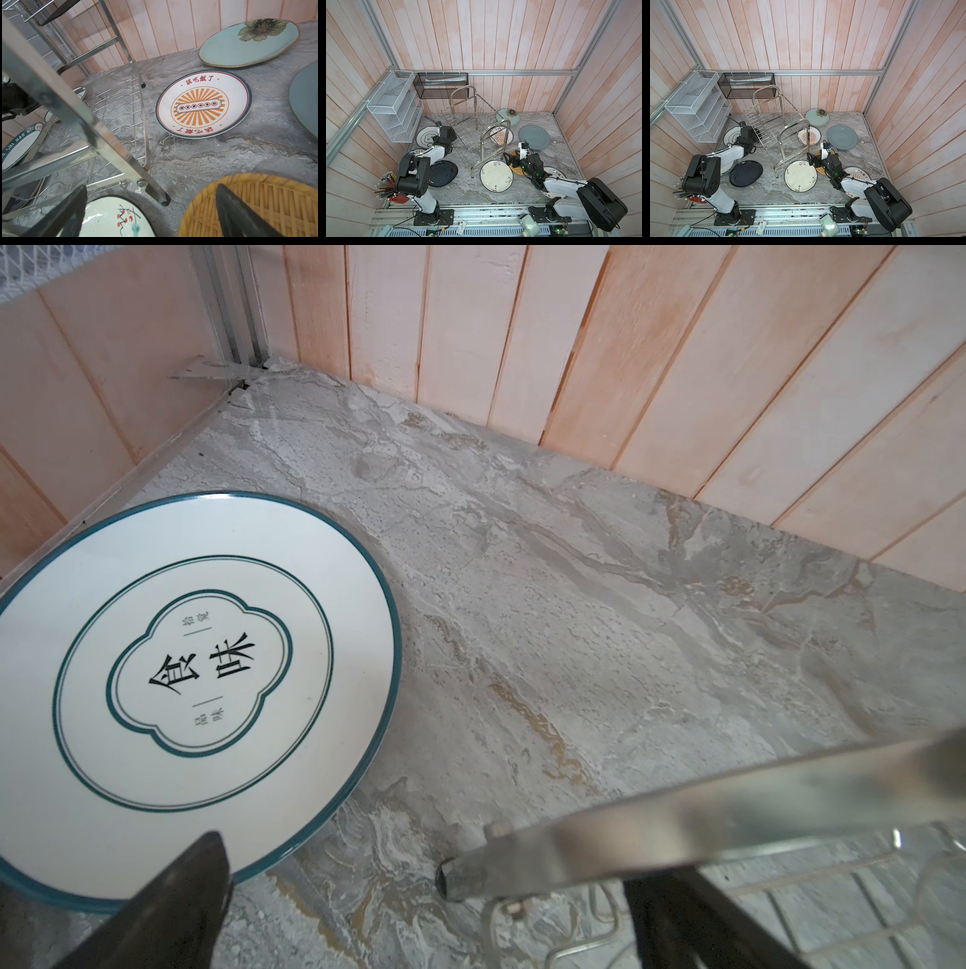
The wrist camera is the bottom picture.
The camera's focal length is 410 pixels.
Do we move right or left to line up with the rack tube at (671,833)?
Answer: From what I can see, right.
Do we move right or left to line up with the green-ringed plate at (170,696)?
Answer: From what I can see, left.
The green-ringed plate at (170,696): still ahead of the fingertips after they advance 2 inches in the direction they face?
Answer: Yep
